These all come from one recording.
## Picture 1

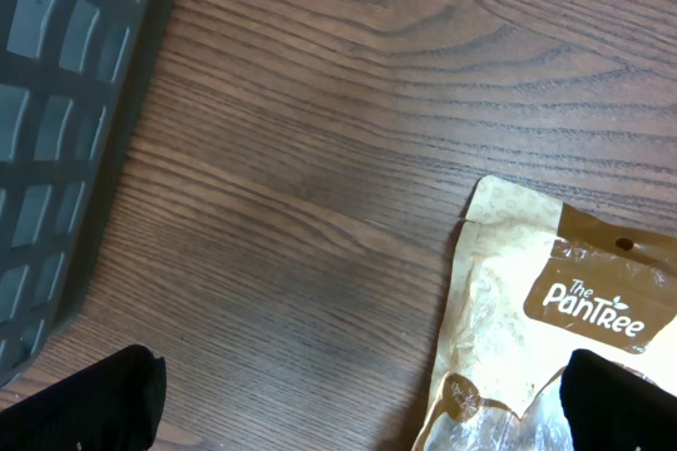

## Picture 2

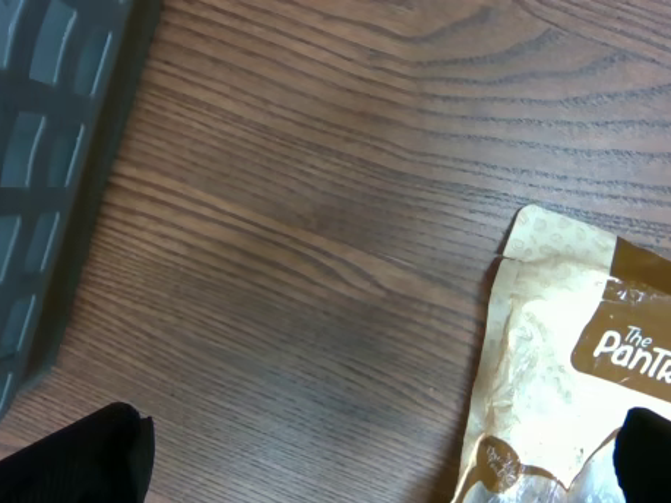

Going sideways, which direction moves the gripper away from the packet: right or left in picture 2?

left

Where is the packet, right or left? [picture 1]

right

